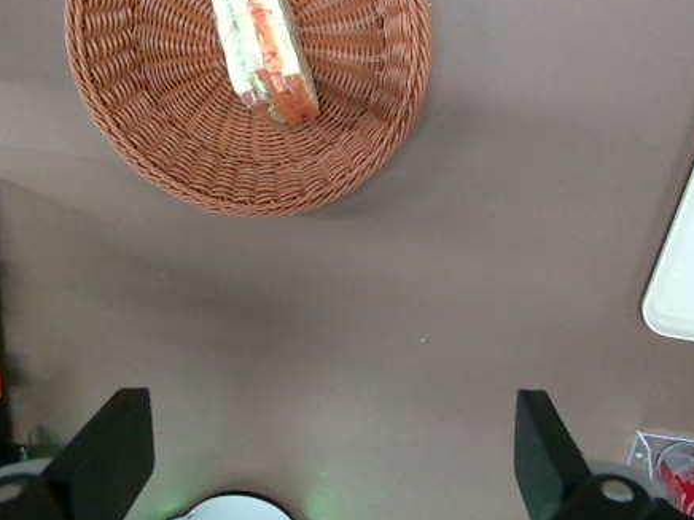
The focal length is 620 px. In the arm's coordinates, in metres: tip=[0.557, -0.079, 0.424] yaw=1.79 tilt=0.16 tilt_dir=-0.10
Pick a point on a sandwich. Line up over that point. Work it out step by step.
Sandwich: at (263, 35)
Where the gripper would land: (389, 123)
Offset right in the image ≈ -0.087 m
Offset up in the image ≈ 0.076 m
Image right, in the arm's axes = (cos(yaw), sin(yaw)) = (cos(1.79), sin(1.79)) = (-0.217, 0.976)
Image up, in the arm's axes = (-sin(yaw), cos(yaw)) = (-0.976, -0.217)
Move = offset right × image right + offset up × image up = -0.087 × (-0.217, 0.976) + 0.076 × (-0.976, -0.217) = (-0.055, -0.101) m
Target = tip + move = (0.557, -0.079) + (-0.055, -0.101) = (0.502, -0.180) m
Length of the move = √((-0.055)² + (-0.101)²) = 0.115 m
Already lined up (within 0.02 m)? 0.115 ≥ 0.02, so no
